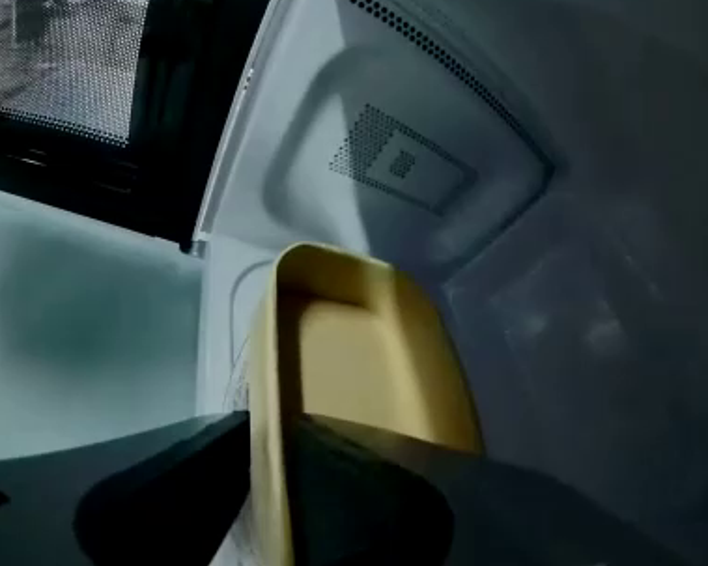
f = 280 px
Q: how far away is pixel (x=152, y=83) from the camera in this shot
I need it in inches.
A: Roughly 4.6 in from the viewpoint.
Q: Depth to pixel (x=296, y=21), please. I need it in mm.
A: It's roughly 98 mm from the lens.
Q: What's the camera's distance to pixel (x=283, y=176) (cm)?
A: It's about 17.8 cm away.
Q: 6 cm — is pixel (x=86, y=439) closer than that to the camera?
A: No
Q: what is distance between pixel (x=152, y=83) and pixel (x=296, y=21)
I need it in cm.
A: The distance is about 9.5 cm.
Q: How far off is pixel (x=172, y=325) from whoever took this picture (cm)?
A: Estimated at 17.8 cm.
